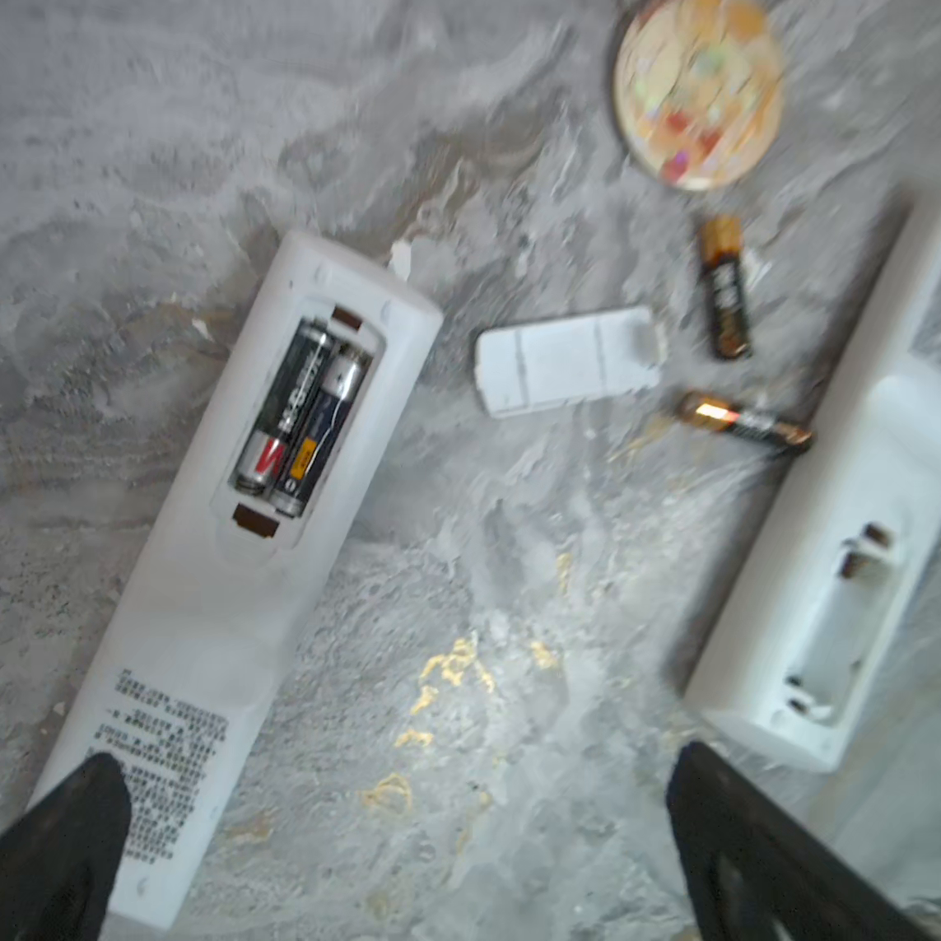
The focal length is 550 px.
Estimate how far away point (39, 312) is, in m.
0.16
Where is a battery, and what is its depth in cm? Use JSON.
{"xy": [290, 397], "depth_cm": 14.9}
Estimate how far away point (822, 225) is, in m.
0.19
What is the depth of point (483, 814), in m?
0.18
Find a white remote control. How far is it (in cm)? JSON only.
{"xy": [827, 582], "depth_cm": 17.5}
